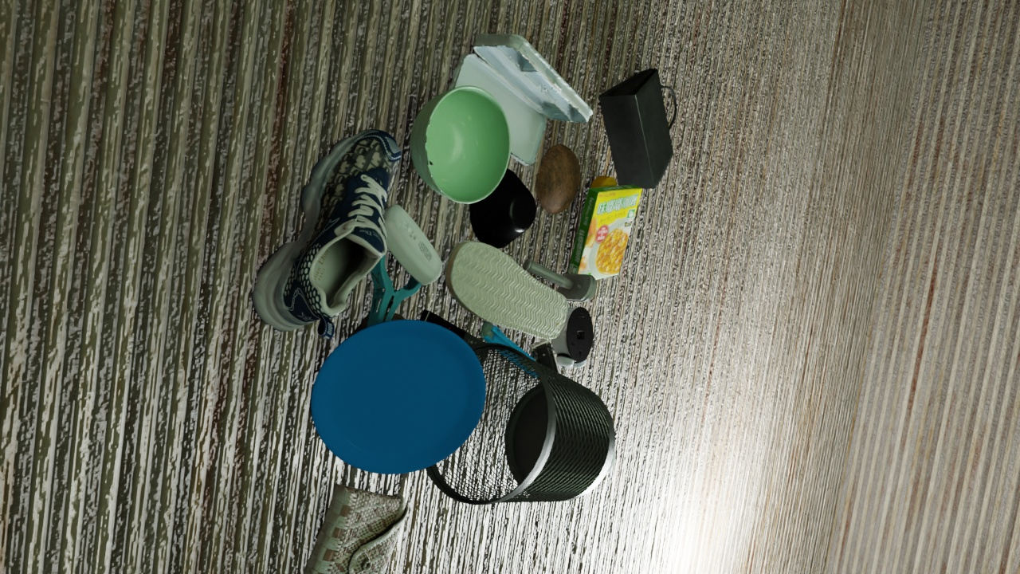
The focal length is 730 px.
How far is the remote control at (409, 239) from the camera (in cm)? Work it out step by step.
Edges: (384, 214), (436, 280)
Actual size across the view ≈ 11.0 cm
Size in the image = sqrt((436 - 384)^2 + (280 - 214)^2) = 84 px
Depth = focal length * actual size / size in the image = 730 * 11.0 / 84 = 95.6 cm
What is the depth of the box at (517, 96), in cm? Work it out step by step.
Edges: (455, 68), (536, 159)
Actual size across the view ≈ 17.4 cm
Size in the image = sqrt((536 - 455)^2 + (159 - 68)^2) = 122 px
Depth = focal length * actual size / size in the image = 730 * 17.4 / 122 = 104.1 cm
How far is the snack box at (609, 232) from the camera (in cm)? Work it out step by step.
Edges: (620, 185), (594, 278)
Actual size across the view ≈ 16.7 cm
Size in the image = sqrt((620 - 594)^2 + (278 - 185)^2) = 97 px
Depth = focal length * actual size / size in the image = 730 * 16.7 / 97 = 125.7 cm
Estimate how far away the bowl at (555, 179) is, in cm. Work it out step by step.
Edges: (566, 146), (549, 213)
Actual size across the view ≈ 11.2 cm
Size in the image = sqrt((566 - 549)^2 + (213 - 146)^2) = 69 px
Depth = focal length * actual size / size in the image = 730 * 11.2 / 69 = 118.5 cm
